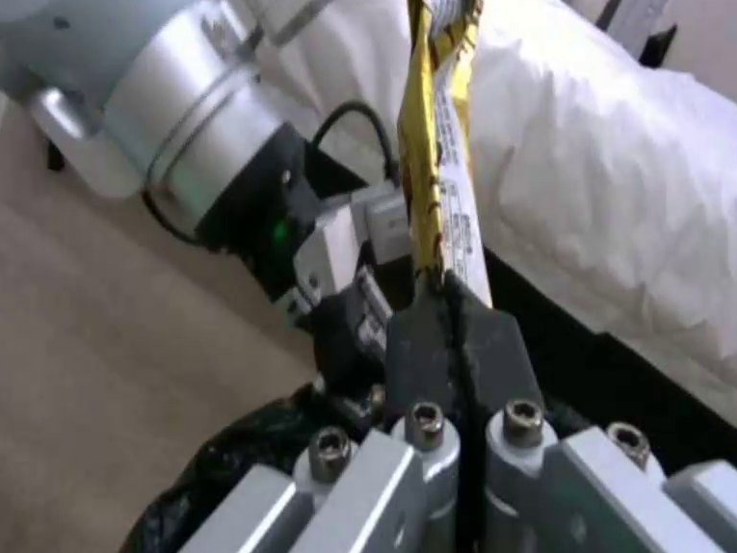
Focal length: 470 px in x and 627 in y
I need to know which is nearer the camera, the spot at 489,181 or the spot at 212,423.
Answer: The spot at 489,181
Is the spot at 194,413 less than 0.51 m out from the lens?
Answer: Nope
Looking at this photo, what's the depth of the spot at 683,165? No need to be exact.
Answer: 0.60 m
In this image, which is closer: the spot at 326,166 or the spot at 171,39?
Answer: The spot at 171,39
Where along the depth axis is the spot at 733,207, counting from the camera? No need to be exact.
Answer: 0.59 m
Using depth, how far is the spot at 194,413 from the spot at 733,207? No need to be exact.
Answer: 0.80 m
